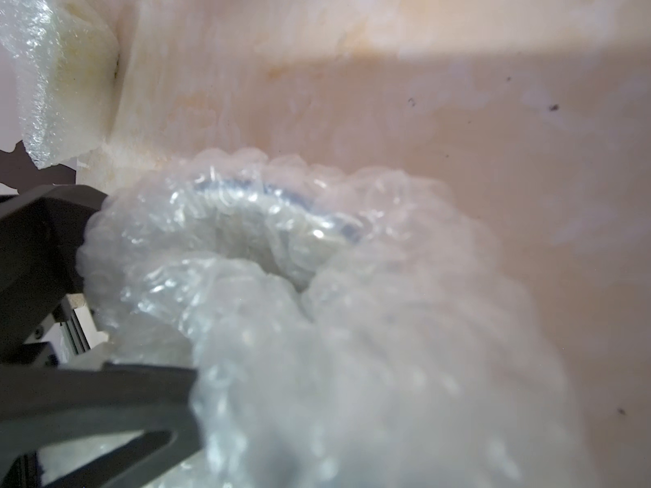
Looking through the camera, the spot at 579,169 is about 79 millimeters away.
The spot at 2,151 appears at a camera distance of 411 millimeters.
From the viewpoint, the spot at 452,132 is farther than the spot at 631,102 by approximately 24 millimeters.
Of the spot at 546,327 and the spot at 81,110, the lower depth value goes to the spot at 546,327.
The depth of the spot at 413,40 is 104 millimeters.
Straight-line distance, the spot at 452,132 to the spot at 2,151: 653 millimeters.
